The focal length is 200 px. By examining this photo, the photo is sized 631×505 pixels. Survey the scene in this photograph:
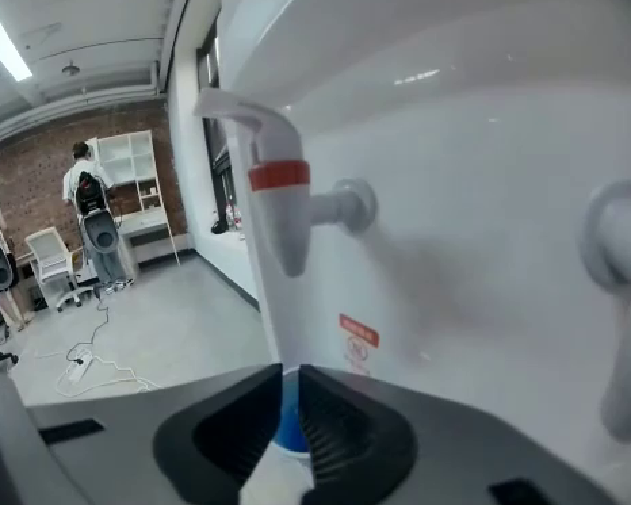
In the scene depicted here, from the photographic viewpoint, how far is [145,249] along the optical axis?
250.6 cm

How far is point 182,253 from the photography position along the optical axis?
2.890 meters

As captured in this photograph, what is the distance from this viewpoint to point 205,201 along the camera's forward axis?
6.851 feet

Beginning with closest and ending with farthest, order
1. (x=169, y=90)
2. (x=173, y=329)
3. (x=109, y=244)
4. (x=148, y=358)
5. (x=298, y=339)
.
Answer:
(x=298, y=339)
(x=148, y=358)
(x=173, y=329)
(x=109, y=244)
(x=169, y=90)

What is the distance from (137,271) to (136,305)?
120.5 centimetres

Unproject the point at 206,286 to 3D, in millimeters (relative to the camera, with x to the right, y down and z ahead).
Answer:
(-990, 305, 1690)

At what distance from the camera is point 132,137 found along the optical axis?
196.9cm

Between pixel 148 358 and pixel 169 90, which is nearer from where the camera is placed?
pixel 148 358

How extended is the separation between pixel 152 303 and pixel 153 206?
173.6cm

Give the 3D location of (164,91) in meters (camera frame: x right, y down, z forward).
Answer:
(-2.215, -2.526, 2.196)

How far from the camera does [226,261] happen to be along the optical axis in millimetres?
1516

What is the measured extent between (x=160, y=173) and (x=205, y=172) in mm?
1204

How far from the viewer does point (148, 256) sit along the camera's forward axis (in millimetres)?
2545

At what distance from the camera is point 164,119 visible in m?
2.357

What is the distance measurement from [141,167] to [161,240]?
1.129 metres

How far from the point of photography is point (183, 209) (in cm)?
281.4

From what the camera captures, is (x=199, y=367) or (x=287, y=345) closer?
(x=287, y=345)
